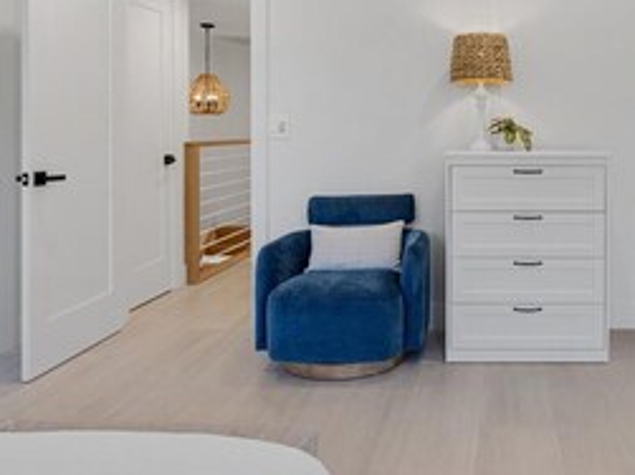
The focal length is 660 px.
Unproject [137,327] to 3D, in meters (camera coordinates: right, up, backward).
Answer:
(-0.93, -0.47, -4.34)

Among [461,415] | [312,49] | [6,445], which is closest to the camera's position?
[6,445]

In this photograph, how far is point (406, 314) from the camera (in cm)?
323

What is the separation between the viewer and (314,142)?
151 inches

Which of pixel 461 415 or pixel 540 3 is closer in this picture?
pixel 461 415

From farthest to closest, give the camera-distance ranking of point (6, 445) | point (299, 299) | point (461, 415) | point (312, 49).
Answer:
1. point (312, 49)
2. point (299, 299)
3. point (461, 415)
4. point (6, 445)

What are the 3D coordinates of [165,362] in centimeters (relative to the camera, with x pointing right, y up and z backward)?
(-66, -57, -367)

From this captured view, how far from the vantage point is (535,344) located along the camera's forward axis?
319cm

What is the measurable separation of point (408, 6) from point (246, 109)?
16.8ft

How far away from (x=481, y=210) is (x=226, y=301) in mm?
2127

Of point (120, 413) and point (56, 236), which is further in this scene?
point (56, 236)

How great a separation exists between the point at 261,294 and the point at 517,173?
134cm

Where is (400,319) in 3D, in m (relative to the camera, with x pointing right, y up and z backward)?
(0.41, -0.37, -3.17)

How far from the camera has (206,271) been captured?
5.61 meters

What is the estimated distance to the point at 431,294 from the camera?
3652mm

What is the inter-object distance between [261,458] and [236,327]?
321 centimetres

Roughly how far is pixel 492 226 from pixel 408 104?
0.92 meters

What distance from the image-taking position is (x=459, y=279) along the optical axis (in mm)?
3272

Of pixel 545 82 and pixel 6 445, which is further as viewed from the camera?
pixel 545 82

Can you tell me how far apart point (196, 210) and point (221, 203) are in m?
0.74

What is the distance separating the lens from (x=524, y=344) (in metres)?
3.20

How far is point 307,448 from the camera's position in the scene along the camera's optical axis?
55.6 inches

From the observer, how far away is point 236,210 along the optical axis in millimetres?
6418
